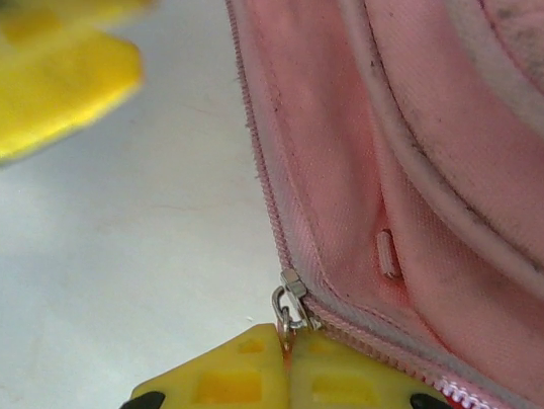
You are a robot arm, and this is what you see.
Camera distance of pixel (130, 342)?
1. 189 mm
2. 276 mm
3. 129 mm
1
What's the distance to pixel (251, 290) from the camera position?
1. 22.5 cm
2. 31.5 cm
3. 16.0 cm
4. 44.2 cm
3
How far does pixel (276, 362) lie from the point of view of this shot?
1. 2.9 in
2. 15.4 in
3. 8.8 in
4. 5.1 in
1
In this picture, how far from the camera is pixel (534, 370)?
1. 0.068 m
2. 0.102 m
2
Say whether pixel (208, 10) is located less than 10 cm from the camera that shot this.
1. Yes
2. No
2
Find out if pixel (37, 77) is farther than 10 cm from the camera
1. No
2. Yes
2
